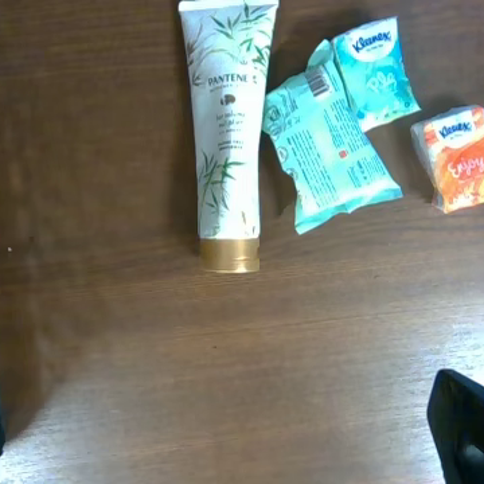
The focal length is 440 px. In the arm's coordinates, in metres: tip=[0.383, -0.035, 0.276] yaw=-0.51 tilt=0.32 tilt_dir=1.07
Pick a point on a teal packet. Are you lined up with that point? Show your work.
Teal packet: pixel (331, 148)
Where the gripper would land: (217, 246)
Error right in the picture ≈ 0.084 m
Error up in the picture ≈ 0.073 m
Picture right, in the arm's axes = (cos(yaw), sin(yaw)) = (cos(-0.51), sin(-0.51)) = (0.873, -0.488)
Picture up, in the arm's axes = (-sin(yaw), cos(yaw)) = (0.488, 0.873)
Move = error right × picture right + error up × picture up = 0.084 × (0.873, -0.488) + 0.073 × (0.488, 0.873) = (0.109, 0.023) m
Goal = tip + move = (0.383, -0.035) + (0.109, 0.023) = (0.492, -0.012) m
Distance to move = √(0.109² + 0.023²) = 0.111 m
Lined up (within 0.02 m)? 0.111 ≥ 0.02, so no
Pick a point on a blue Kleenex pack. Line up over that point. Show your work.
Blue Kleenex pack: pixel (378, 74)
Where the gripper would land: (217, 246)
Error right in the picture ≈ 0.118 m
Error up in the picture ≈ 0.129 m
Picture right, in the arm's axes = (cos(yaw), sin(yaw)) = (cos(-0.51), sin(-0.51)) = (0.873, -0.488)
Picture up, in the arm's axes = (-sin(yaw), cos(yaw)) = (0.488, 0.873)
Move = error right × picture right + error up × picture up = 0.118 × (0.873, -0.488) + 0.129 × (0.488, 0.873) = (0.166, 0.055) m
Goal = tip + move = (0.383, -0.035) + (0.166, 0.055) = (0.549, 0.020) m
Distance to move = √(0.166² + 0.055²) = 0.175 m
Lined up before the move (within 0.02 m)? 0.175 ≥ 0.02, so no
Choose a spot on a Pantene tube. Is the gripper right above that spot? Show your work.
Pantene tube: pixel (227, 135)
Where the gripper would land: (217, 246)
Error right in the picture ≈ 0.007 m
Error up in the picture ≈ 0.082 m
Picture right, in the arm's axes = (cos(yaw), sin(yaw)) = (cos(-0.51), sin(-0.51)) = (0.873, -0.488)
Picture up, in the arm's axes = (-sin(yaw), cos(yaw)) = (0.488, 0.873)
Move = error right × picture right + error up × picture up = 0.007 × (0.873, -0.488) + 0.082 × (0.488, 0.873) = (0.046, 0.068) m
Goal = tip + move = (0.383, -0.035) + (0.046, 0.068) = (0.429, 0.033) m
Distance to move = √(0.046² + 0.068²) = 0.082 m
Lined up (within 0.02 m)? 0.082 ≥ 0.02, so no
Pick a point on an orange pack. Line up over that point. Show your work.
Orange pack: pixel (463, 159)
Where the gripper would land: (217, 246)
Error right in the picture ≈ 0.190 m
Error up in the picture ≈ 0.067 m
Picture right, in the arm's axes = (cos(yaw), sin(yaw)) = (cos(-0.51), sin(-0.51)) = (0.873, -0.488)
Picture up, in the arm's axes = (-sin(yaw), cos(yaw)) = (0.488, 0.873)
Move = error right × picture right + error up × picture up = 0.190 × (0.873, -0.488) + 0.067 × (0.488, 0.873) = (0.199, -0.034) m
Goal = tip + move = (0.383, -0.035) + (0.199, -0.034) = (0.582, -0.069) m
Distance to move = √(0.199² + (-0.034)²) = 0.202 m
Lined up before the move (within 0.02 m)? 0.202 ≥ 0.02, so no
